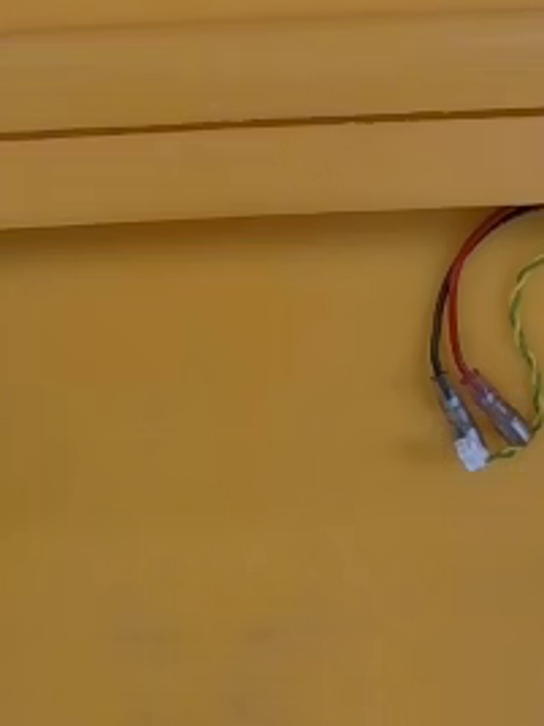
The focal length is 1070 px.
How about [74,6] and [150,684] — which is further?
[150,684]

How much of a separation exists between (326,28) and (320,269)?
0.080 metres

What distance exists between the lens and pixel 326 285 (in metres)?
0.259

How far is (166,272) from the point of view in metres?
0.254

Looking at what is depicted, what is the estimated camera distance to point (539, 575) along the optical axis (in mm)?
282

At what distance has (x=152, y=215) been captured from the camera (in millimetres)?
188

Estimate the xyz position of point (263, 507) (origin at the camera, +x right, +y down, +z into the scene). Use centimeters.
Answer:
(-0.2, 3.7, 27.1)

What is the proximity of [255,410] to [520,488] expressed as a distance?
0.233 feet

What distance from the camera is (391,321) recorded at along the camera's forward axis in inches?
10.32

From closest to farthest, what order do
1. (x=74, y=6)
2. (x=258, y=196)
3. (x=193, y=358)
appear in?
(x=258, y=196) → (x=74, y=6) → (x=193, y=358)

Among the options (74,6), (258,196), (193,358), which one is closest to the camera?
(258,196)

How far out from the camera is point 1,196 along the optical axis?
18.4 centimetres

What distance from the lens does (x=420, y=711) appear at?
28.8 centimetres

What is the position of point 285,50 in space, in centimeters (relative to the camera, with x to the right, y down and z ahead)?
(0.2, -5.3, 18.3)

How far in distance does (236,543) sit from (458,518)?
2.25 inches

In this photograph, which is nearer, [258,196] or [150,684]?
[258,196]

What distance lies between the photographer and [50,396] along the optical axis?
259 mm

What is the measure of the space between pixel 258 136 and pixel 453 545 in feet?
0.443

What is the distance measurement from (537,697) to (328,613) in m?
0.063

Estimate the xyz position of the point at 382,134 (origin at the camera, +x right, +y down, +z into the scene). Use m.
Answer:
(0.019, -0.040, 0.188)

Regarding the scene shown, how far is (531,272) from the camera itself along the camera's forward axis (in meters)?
0.263

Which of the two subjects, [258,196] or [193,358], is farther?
[193,358]

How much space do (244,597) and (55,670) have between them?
54 millimetres
